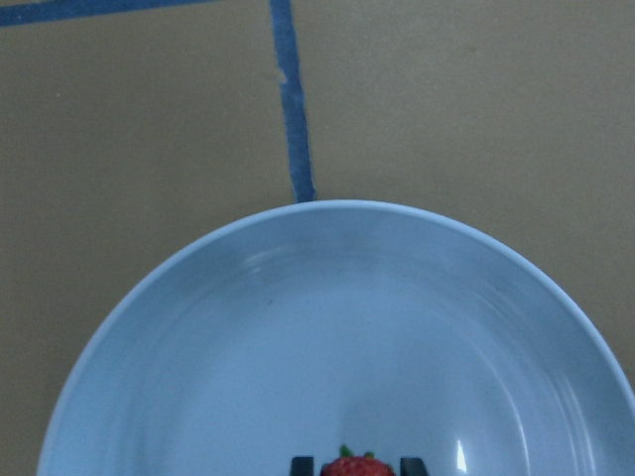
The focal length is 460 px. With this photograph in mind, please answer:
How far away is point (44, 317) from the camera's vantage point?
0.591 ft

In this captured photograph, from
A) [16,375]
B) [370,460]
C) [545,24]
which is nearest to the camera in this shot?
[370,460]

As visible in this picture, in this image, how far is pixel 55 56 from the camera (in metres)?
0.195

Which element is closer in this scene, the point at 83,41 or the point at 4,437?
the point at 4,437

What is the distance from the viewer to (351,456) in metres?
0.160

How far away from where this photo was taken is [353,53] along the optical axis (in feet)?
0.644

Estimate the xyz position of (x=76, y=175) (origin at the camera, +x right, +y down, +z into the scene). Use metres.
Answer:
(-0.099, -0.025, 0.188)

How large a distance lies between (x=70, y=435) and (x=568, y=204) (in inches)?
8.03

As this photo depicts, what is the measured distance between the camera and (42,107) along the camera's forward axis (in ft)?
0.631

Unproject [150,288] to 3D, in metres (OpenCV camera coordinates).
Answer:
(-0.059, 0.018, 0.162)

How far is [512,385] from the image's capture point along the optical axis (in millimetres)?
173

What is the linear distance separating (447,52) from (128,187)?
0.146m

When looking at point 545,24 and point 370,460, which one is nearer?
point 370,460

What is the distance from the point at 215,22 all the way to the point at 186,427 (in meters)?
0.167

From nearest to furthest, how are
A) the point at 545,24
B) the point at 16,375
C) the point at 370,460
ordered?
the point at 370,460 → the point at 16,375 → the point at 545,24

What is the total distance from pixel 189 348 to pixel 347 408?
0.064 m

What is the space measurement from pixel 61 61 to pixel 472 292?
0.195m

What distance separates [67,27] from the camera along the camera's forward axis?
0.197 m

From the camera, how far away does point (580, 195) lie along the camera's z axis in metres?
0.188

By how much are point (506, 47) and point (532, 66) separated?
0.014 metres

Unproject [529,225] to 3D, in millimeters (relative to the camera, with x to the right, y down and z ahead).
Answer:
(85, -4, 186)

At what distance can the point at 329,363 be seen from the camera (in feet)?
0.577

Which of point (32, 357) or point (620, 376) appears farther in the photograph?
point (32, 357)
